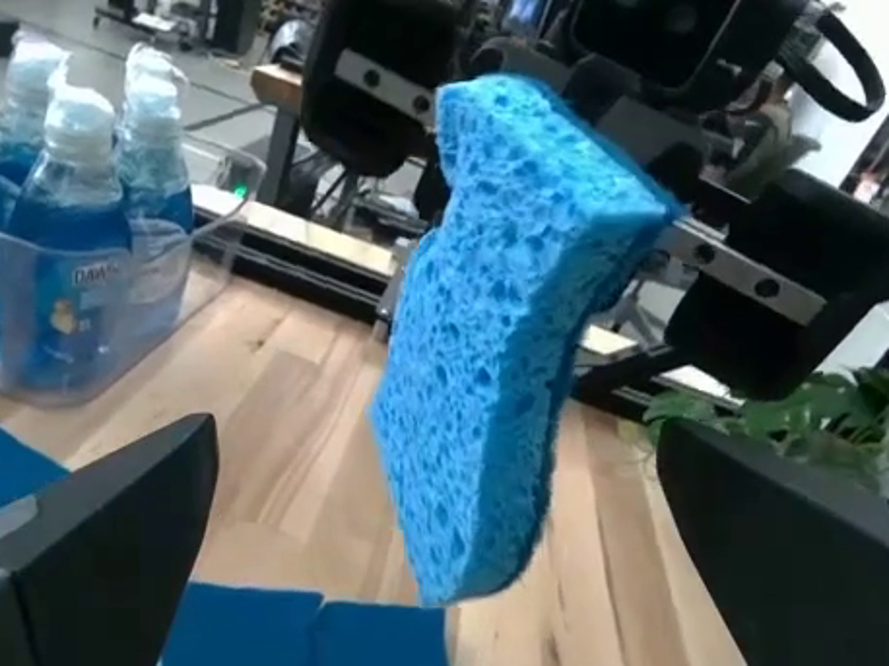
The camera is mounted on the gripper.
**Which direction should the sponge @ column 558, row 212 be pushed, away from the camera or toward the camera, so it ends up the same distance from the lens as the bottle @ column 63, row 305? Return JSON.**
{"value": "away from the camera"}

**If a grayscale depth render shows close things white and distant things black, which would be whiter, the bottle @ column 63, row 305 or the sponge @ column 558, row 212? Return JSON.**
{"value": "the sponge"}

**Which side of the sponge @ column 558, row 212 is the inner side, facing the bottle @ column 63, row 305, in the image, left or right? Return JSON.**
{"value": "left"}

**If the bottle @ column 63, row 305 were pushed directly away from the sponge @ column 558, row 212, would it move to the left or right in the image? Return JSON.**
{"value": "left"}

